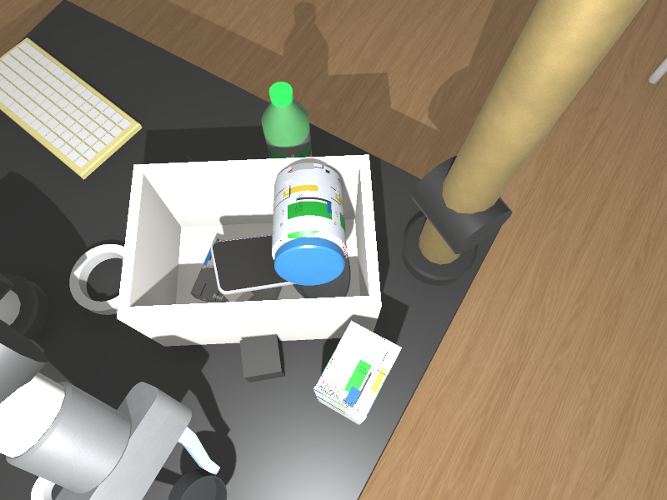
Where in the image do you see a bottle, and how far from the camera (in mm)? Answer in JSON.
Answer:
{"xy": [286, 124], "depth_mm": 676}

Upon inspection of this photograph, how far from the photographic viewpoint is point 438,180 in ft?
1.96

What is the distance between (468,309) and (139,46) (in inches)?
40.01

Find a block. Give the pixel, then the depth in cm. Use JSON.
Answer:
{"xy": [262, 358], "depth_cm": 67.1}

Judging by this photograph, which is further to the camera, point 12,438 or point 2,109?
point 2,109

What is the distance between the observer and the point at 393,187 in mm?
820

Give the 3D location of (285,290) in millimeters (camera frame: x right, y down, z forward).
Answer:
(-72, 60, 755)

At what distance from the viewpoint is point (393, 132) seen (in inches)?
62.92

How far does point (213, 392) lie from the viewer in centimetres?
70.4

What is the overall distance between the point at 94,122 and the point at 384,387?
2.100 feet

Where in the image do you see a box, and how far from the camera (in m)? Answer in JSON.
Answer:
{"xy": [356, 372], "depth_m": 0.555}

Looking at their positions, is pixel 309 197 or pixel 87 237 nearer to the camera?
pixel 309 197

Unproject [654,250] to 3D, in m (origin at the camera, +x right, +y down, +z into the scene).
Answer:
(0.922, 0.001, 1.447)

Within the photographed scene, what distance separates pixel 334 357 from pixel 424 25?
5.021 ft

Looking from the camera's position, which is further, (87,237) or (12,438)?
(87,237)

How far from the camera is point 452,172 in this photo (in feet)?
1.83

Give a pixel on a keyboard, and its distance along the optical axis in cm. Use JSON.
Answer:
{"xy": [61, 109], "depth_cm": 86.2}

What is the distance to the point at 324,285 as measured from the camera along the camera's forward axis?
2.449 ft

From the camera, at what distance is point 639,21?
175.7 cm

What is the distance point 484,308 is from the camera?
4.554 feet

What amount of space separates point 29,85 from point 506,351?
1.23 meters
